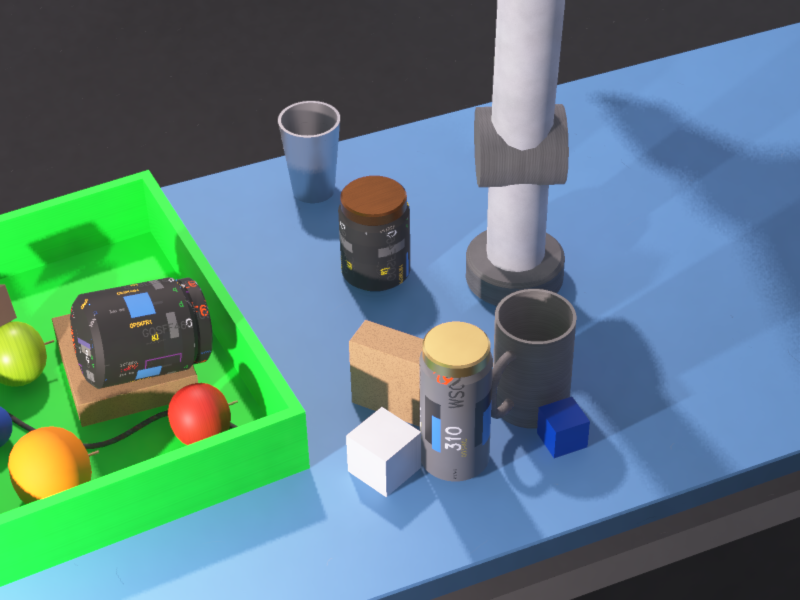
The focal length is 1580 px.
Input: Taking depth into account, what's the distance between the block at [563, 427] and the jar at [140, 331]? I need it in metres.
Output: Best guess: 0.39 metres.
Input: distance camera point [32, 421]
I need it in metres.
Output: About 1.50 metres.
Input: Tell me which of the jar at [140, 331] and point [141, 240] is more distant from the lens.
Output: Point [141, 240].
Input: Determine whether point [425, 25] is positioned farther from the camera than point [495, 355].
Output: yes
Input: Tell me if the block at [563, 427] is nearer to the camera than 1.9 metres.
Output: yes
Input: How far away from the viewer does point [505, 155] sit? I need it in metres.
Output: Roughly 1.50 metres.
